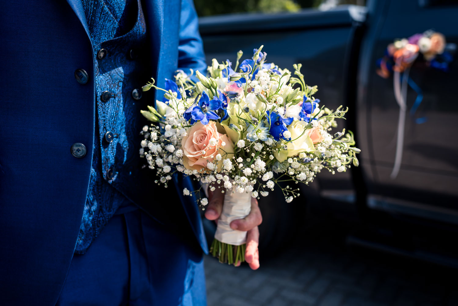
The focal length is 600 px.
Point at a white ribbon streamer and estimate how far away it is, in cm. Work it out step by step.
Pixel: (401, 116)
Opposite edges: (395, 178), (401, 58)
Size in the image = √((401 - 395)² + (178 - 58)²) = 120 px
Real size ≈ 26.5 cm
Depth = focal length · real size / size in the image = 600 · 26.5 / 120 = 132.5 cm
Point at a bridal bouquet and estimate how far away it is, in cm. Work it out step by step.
Pixel: (242, 137)
Opposite edges: (142, 141), (352, 135)
Size in the image = √((352 - 142)² + (141 - 135)²) = 210 px
Real size ≈ 27.9 cm
Depth = focal length · real size / size in the image = 600 · 27.9 / 210 = 79.7 cm
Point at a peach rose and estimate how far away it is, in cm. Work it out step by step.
Pixel: (205, 145)
Opposite edges: (183, 154), (227, 136)
Size in the image = √((227 - 183)² + (154 - 136)²) = 48 px
Real size ≈ 6.1 cm
Depth = focal length · real size / size in the image = 600 · 6.1 / 48 = 76.2 cm
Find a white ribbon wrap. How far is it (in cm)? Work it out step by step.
Pixel: (231, 214)
Opposite edges: (227, 243), (239, 193)
Size in the image = √((239 - 227)² + (243 - 193)²) = 51 px
Real size ≈ 7.3 cm
Depth = focal length · real size / size in the image = 600 · 7.3 / 51 = 85.9 cm
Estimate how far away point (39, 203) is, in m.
0.78
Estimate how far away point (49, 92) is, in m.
0.77
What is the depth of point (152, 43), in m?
0.83
